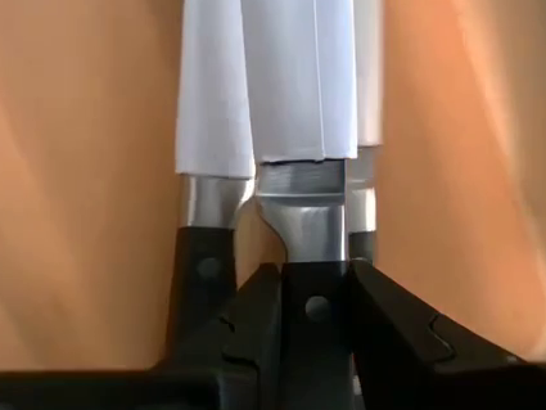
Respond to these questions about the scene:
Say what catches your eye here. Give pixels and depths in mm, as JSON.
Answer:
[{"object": "black-handled steel knife", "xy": [294, 63], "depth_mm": 86}]

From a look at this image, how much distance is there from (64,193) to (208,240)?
0.043 m

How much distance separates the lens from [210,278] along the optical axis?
0.334 ft

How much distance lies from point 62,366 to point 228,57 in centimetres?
9.4

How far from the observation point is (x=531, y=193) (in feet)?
0.517

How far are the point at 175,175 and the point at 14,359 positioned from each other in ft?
0.216

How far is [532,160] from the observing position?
0.153 m

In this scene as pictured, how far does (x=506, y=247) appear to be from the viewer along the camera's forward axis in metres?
0.160

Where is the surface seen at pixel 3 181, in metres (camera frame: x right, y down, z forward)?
(-0.070, -0.006, 0.108)

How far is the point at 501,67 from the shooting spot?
0.481 feet

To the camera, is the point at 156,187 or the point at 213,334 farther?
the point at 156,187

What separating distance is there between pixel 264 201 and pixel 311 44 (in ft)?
0.112

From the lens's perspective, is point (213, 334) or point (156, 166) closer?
point (213, 334)

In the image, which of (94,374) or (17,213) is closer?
(94,374)

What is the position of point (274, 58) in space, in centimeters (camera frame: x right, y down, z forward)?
(0.0, -3.0, 8.6)

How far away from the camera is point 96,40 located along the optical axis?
4.38 inches

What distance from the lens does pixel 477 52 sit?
0.482 feet

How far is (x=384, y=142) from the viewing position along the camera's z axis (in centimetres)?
14.0
